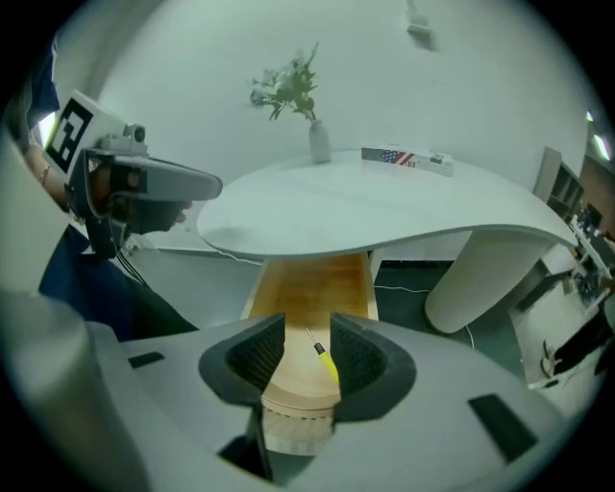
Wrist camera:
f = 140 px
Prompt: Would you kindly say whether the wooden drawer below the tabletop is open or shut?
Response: The wooden drawer is open.

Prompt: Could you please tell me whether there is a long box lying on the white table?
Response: Yes, a long box is lying on the table.

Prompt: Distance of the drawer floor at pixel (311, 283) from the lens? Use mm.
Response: 359mm

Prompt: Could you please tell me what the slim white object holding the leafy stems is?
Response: A vase

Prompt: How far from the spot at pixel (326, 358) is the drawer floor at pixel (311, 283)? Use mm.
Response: 175mm

